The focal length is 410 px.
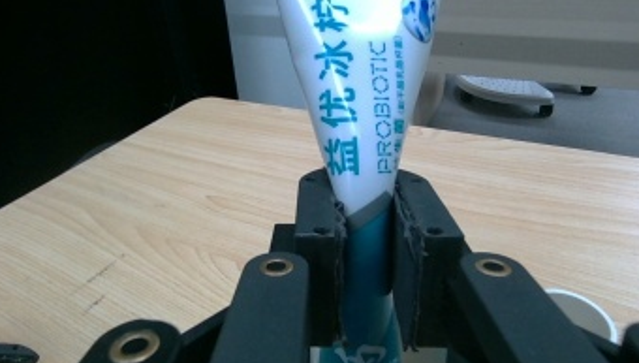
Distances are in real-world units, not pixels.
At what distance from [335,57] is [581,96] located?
7.112 ft

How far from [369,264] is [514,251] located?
0.695 ft

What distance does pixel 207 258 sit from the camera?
0.923ft

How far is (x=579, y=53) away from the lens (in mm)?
1144

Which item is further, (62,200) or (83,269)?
(62,200)

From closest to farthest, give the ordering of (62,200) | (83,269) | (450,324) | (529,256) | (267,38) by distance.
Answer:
1. (450,324)
2. (529,256)
3. (83,269)
4. (62,200)
5. (267,38)

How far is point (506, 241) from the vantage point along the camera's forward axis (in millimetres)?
274

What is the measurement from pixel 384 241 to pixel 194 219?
25.4cm

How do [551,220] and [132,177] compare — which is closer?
[551,220]

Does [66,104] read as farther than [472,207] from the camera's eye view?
Yes

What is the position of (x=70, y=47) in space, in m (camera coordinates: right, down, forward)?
(-0.772, -0.414, 1.264)

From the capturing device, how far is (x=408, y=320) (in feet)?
0.265

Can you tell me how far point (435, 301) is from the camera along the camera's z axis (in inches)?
3.06

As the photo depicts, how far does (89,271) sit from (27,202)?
13.3cm

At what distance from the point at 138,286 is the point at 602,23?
51.08 inches

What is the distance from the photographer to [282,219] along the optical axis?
0.312 metres

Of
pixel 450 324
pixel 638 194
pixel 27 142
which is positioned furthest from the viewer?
pixel 27 142

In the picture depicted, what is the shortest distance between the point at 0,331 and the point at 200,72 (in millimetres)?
1359

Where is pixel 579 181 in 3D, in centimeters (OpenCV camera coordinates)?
(20.9, 0.0, 32.4)

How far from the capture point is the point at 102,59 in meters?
1.354

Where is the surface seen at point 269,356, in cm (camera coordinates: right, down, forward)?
(-0.6, 2.2, 5.1)

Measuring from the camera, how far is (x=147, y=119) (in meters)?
1.581

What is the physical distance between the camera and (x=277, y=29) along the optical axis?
1510 millimetres
